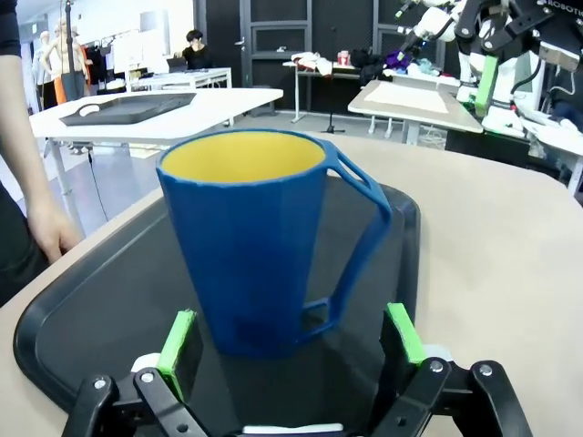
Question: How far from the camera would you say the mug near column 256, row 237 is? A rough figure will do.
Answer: 13 cm

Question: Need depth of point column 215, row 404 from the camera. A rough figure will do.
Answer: 16 cm

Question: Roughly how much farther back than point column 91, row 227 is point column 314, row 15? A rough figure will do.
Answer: 202 cm

